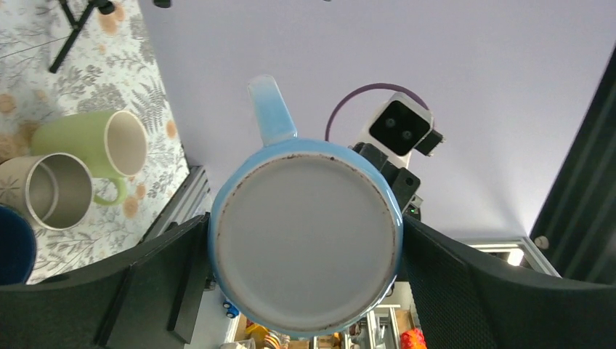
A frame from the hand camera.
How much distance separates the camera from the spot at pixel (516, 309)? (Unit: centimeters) Around 6 cm.
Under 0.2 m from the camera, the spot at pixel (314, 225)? Yep.
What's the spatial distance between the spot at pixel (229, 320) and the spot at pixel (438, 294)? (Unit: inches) Around 41 in.
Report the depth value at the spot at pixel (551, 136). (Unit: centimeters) Around 75 cm.
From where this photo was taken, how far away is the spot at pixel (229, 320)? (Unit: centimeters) Around 100 cm.
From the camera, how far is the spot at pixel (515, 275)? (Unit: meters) Around 0.07 m.
